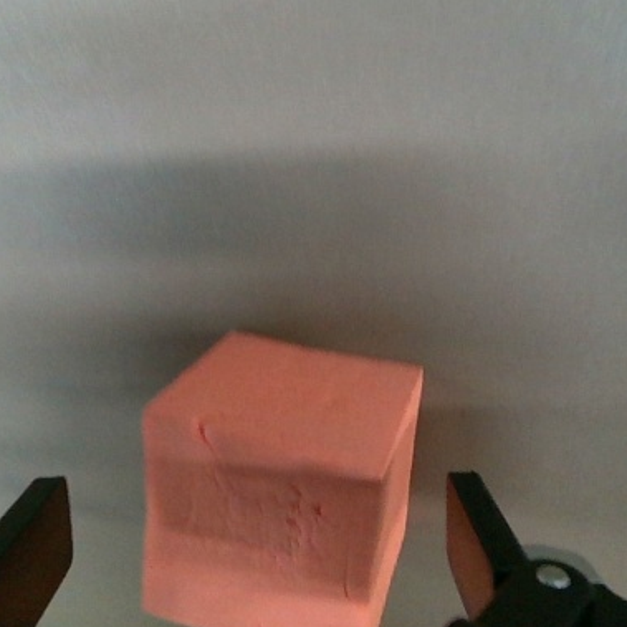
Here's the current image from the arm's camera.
The sideways and vertical offset from the gripper's axis to the small matte orange foam cube is 5 mm to the right and 18 mm up.
